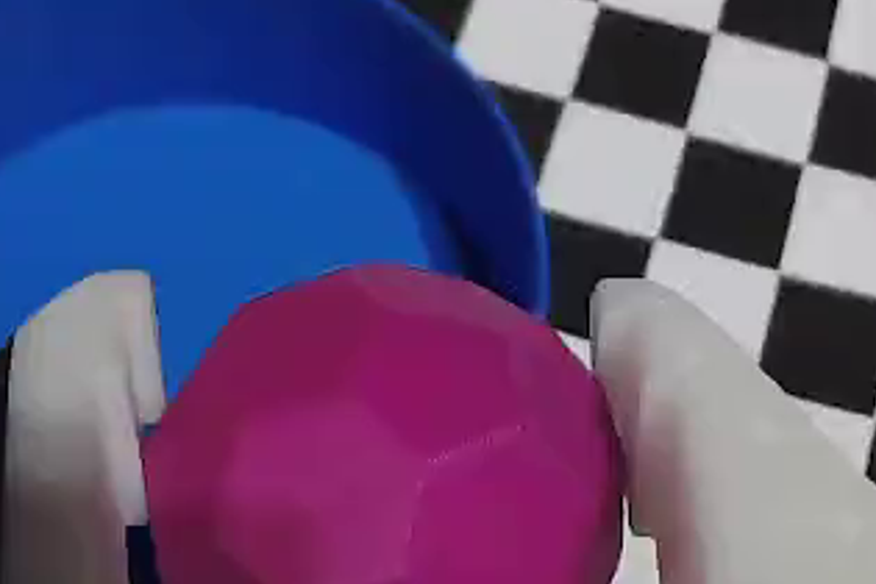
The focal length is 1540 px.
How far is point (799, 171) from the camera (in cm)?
24.3
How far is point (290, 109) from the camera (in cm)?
24.5
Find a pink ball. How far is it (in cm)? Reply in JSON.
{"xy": [379, 468], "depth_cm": 9.9}
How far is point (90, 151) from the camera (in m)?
0.243
